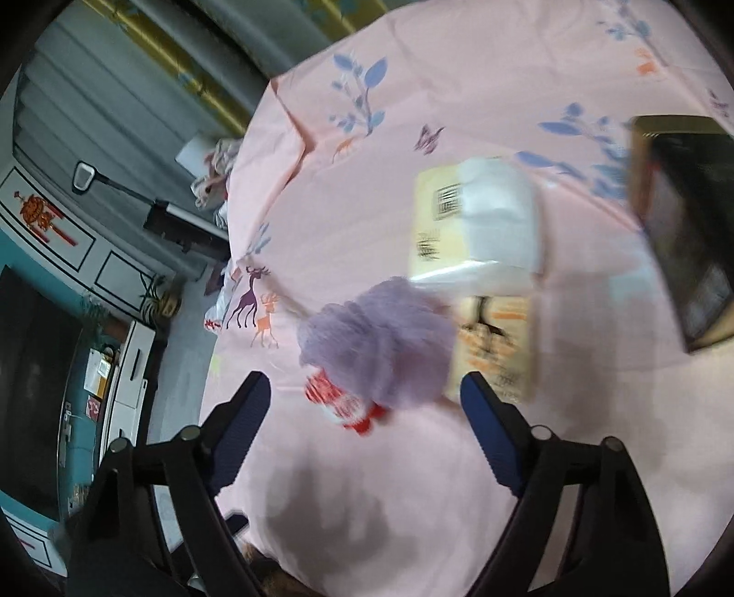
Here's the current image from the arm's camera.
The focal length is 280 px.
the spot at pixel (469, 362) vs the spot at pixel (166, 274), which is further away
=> the spot at pixel (166, 274)
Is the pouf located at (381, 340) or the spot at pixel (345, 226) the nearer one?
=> the pouf located at (381, 340)
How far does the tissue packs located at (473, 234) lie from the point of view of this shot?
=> around 17.6cm
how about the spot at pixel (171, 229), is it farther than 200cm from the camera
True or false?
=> false
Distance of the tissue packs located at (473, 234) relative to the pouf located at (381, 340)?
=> around 9.3cm
